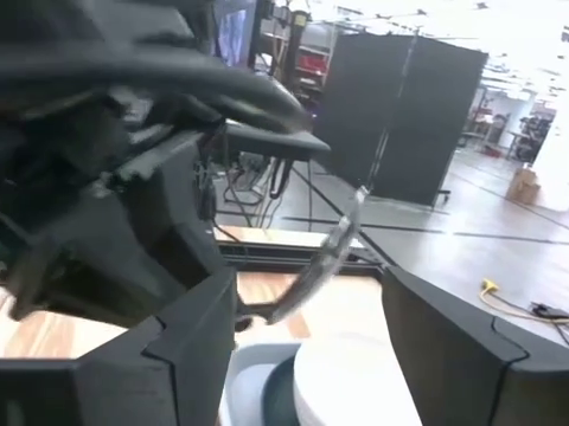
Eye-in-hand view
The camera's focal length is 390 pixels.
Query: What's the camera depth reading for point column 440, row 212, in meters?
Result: Depth: 4.30 meters.
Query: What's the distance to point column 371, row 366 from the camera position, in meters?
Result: Around 0.42 meters.
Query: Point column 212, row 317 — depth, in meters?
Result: It's roughly 0.08 meters from the lens.
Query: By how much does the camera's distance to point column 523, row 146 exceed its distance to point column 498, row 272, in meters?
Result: About 2.01 meters.
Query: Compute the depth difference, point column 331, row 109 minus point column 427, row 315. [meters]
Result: 4.28 meters behind.
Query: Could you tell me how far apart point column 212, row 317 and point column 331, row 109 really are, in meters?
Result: Best guess: 4.48 meters.
